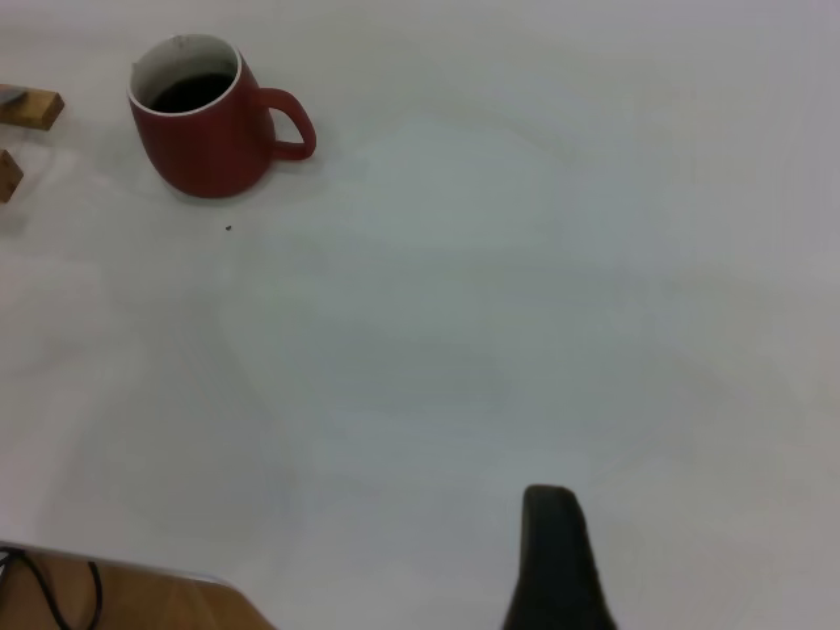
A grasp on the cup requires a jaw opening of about 9.2 cm.
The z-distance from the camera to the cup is 53.8 cm.
